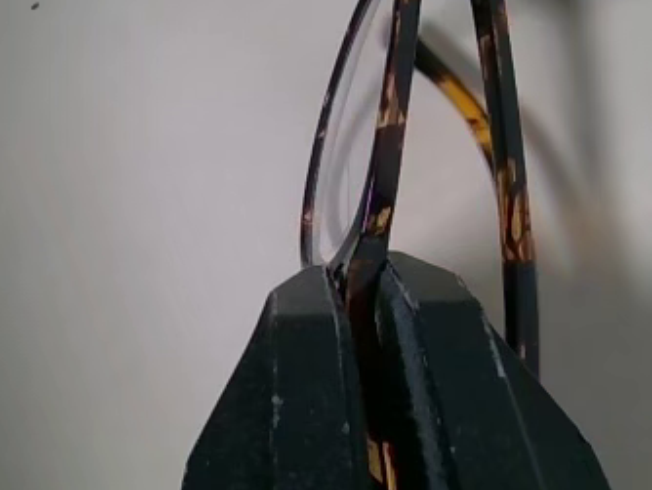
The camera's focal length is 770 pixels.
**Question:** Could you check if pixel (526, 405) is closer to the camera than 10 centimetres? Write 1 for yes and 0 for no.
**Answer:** 1

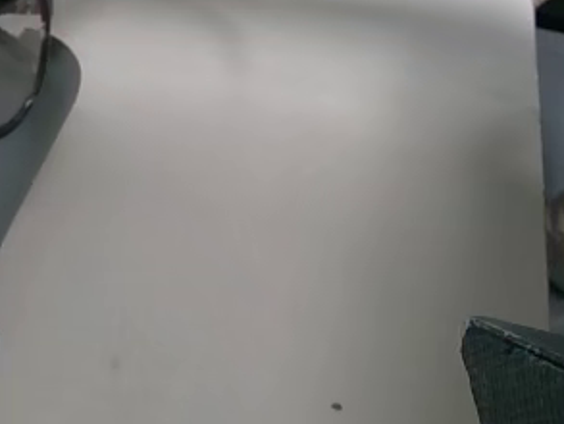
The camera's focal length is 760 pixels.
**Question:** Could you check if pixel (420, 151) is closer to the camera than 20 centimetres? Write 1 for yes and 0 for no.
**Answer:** 0

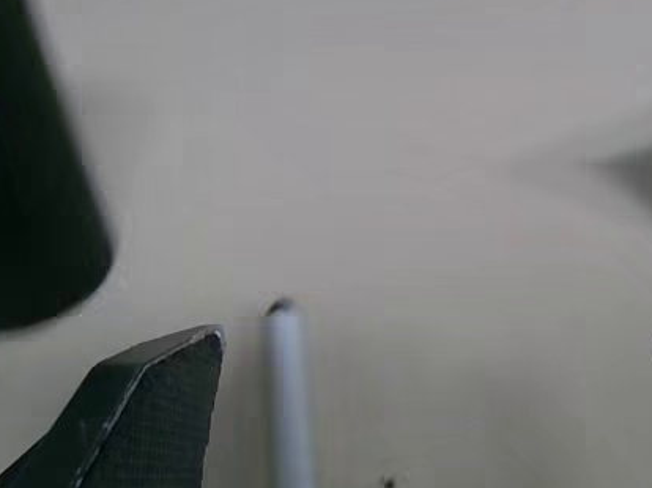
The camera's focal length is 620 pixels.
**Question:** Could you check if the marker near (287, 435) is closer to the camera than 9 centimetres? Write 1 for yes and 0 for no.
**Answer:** 0

